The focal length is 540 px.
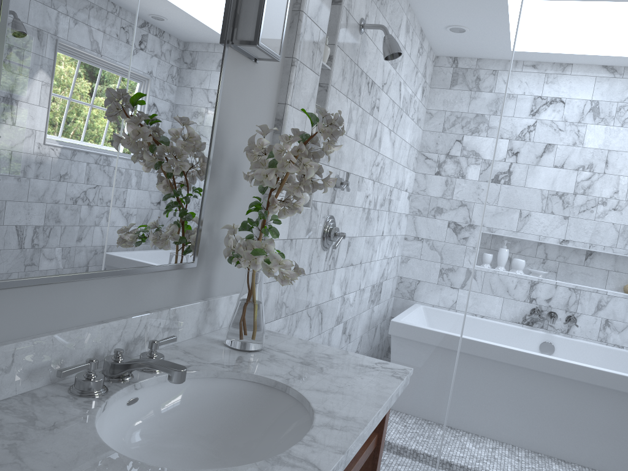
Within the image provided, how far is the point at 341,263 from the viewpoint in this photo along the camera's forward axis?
16.7ft

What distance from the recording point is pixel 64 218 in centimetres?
109

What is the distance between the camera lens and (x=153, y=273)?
1.44 metres

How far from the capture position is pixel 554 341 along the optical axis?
511 centimetres

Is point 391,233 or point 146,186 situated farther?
point 391,233

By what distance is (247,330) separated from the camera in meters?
1.58

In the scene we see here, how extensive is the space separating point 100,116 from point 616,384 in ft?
14.4

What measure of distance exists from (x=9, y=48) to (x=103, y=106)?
0.77 feet

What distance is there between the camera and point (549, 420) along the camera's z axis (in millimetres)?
4284

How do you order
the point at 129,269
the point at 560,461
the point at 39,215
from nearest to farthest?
the point at 39,215 → the point at 129,269 → the point at 560,461

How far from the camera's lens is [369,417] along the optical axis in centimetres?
124

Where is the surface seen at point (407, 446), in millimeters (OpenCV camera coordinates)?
(739, 1670, 4300)

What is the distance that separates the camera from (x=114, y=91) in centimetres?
116

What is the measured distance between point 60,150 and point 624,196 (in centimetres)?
573

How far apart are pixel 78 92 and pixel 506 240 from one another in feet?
17.6

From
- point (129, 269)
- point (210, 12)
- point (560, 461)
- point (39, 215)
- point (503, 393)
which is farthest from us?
point (503, 393)

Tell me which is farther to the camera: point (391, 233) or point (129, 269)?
point (391, 233)

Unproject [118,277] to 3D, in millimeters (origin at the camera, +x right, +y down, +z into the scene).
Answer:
(-472, 101, 1310)

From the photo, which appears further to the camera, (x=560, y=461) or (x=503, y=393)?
(x=503, y=393)

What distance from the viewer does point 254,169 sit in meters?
1.49

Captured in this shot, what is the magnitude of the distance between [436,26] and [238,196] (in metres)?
5.47

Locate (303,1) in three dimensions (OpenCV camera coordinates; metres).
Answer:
(-0.04, -0.81, 1.89)

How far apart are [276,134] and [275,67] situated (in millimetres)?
229
